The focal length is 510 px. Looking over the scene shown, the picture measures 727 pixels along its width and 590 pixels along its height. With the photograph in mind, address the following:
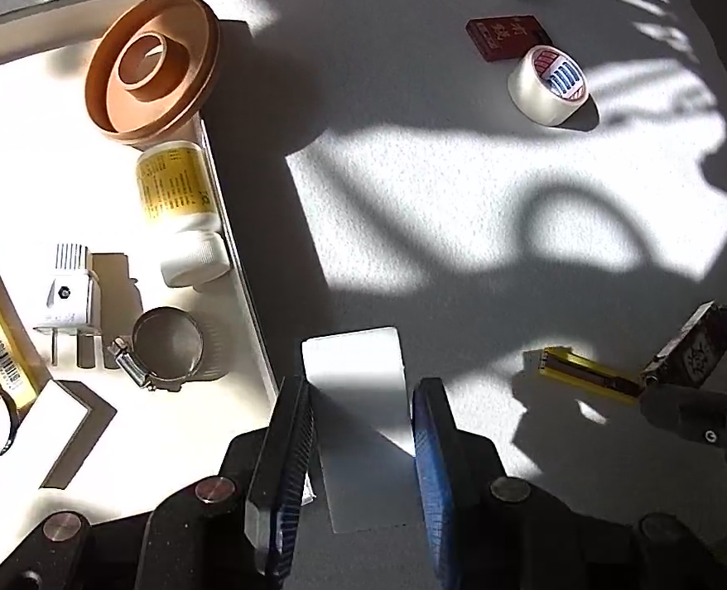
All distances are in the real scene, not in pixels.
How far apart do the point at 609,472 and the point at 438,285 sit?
0.163 metres

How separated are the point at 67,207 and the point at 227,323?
0.103 metres

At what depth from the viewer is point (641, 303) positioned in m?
0.317

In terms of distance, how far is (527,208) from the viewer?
1.005ft

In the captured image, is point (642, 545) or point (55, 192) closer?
point (642, 545)

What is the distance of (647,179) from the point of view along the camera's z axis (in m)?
0.349

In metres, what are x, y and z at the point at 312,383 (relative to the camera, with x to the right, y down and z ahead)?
(-0.012, 0.021, 0.118)

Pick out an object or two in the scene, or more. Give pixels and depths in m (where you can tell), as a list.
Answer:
- brown ring dish (152, 72)
- white plug (67, 294): 0.202 m
- white block (45, 431): 0.191 m
- white tray (234, 282): 0.221 m
- flat white box (361, 430): 0.117 m

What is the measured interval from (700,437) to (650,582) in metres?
0.119

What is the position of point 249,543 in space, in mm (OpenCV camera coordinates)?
(-18, 40, 73)

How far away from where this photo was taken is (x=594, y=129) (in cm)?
34.4

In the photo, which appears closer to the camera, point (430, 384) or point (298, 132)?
point (430, 384)

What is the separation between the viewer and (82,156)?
0.231m

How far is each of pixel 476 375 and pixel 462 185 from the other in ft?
0.368

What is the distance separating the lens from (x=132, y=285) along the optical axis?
0.226m

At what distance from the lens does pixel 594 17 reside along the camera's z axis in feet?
1.269

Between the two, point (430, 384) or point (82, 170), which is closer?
point (430, 384)

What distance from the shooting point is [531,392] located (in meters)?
0.277
